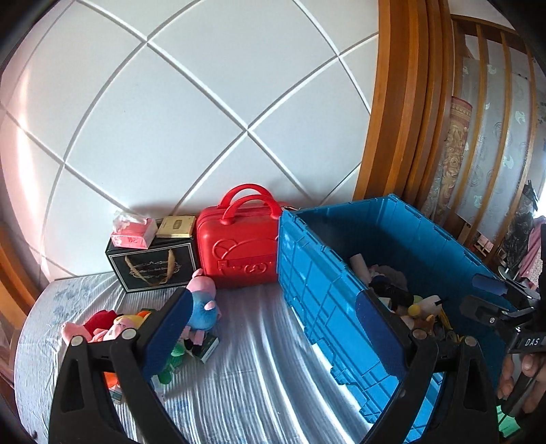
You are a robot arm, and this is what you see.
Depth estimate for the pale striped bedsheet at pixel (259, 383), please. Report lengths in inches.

Roughly 15.8 inches.

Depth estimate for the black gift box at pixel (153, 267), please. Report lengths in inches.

Roughly 21.3 inches.

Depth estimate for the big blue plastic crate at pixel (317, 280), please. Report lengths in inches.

Roughly 14.0 inches.

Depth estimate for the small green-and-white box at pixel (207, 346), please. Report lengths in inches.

Roughly 17.2 inches.

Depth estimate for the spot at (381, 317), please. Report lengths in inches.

Roughly 3.2 inches.

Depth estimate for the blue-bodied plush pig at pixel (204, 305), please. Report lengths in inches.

Roughly 17.1 inches.

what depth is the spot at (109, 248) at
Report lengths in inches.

The camera is 18.5 inches from the spot at (109, 248).

